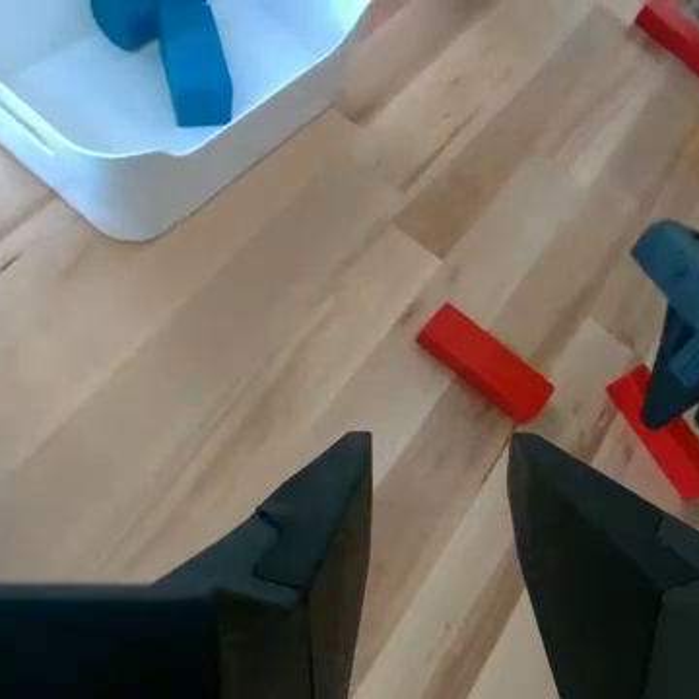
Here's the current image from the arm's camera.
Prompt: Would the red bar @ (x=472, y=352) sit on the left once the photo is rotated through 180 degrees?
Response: yes

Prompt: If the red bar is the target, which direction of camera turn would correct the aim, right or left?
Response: right

